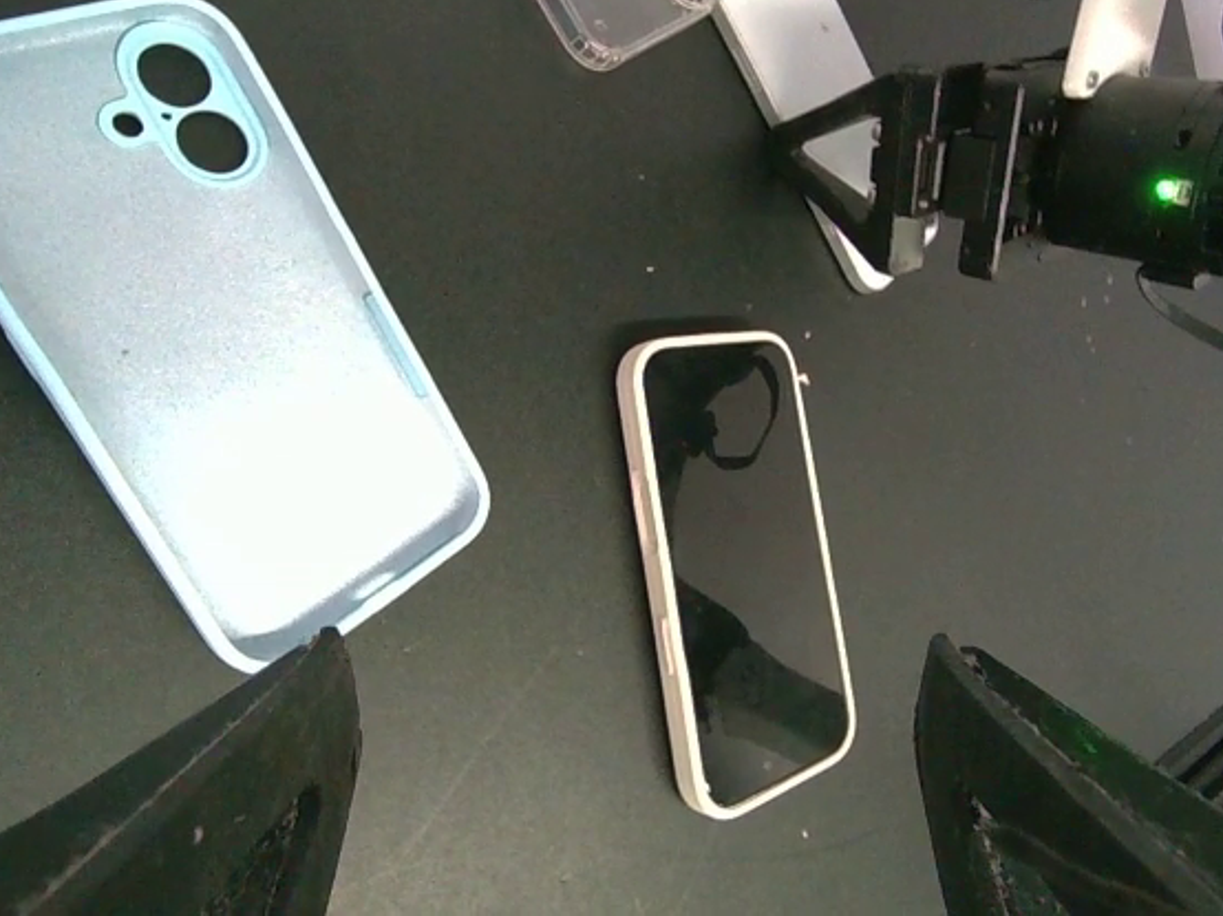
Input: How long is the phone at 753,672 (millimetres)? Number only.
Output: 150
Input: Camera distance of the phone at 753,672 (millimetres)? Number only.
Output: 280
